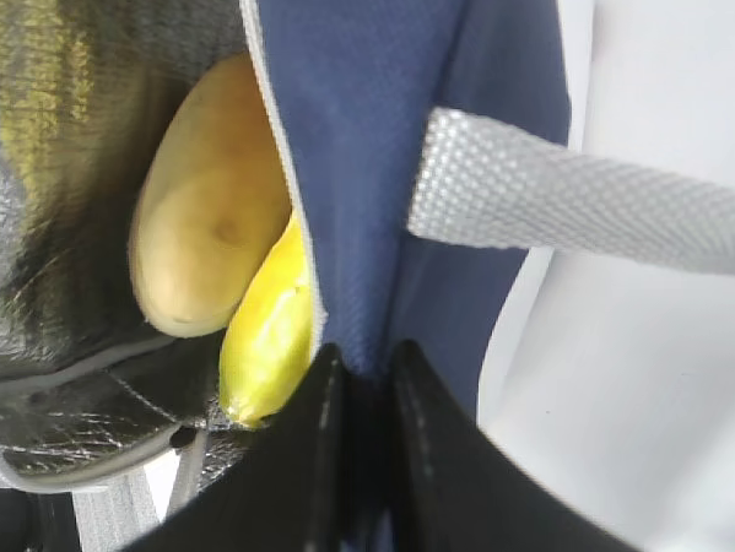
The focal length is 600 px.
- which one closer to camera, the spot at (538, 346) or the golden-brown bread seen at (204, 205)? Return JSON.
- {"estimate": "golden-brown bread seen at (204, 205)"}
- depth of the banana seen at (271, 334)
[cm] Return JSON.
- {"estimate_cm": 19.6}
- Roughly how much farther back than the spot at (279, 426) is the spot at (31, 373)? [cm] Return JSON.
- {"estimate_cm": 13.4}
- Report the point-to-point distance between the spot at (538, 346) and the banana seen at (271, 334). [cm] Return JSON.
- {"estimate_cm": 11.8}
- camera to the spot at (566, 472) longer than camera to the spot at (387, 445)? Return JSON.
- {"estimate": true}
